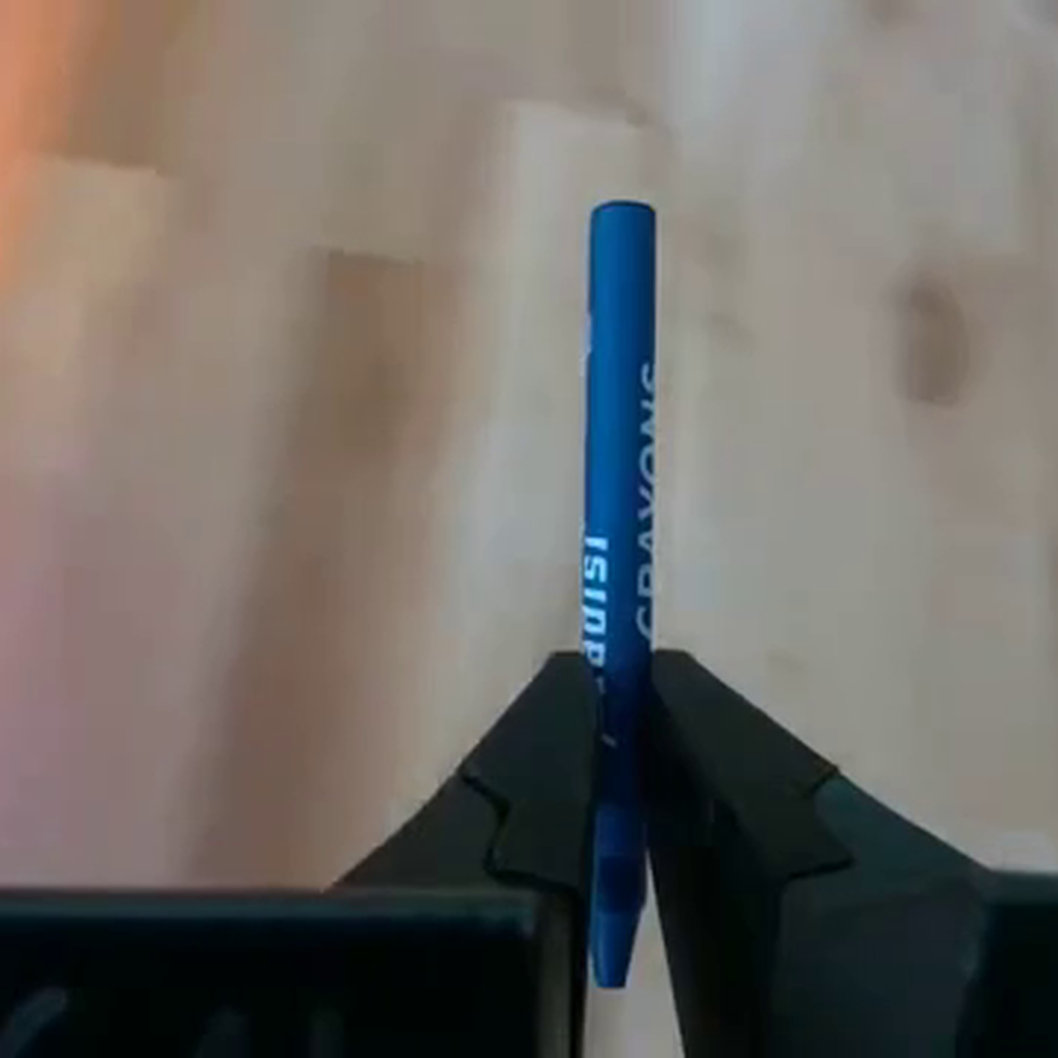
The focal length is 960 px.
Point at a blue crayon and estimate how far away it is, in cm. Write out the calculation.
Position in the image: (621, 377)
Edge pixels: (609, 986), (624, 204)
Size in pixels = sqrt((624 - 609)^2 + (986 - 204)^2) = 782 px
True size ≈ 7.9 cm
Depth = focal length * true size / size in pixels = 960 * 7.9 / 782 = 9.7 cm
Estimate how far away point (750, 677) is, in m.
0.20
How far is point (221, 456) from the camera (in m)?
0.21
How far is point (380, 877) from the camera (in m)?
0.06
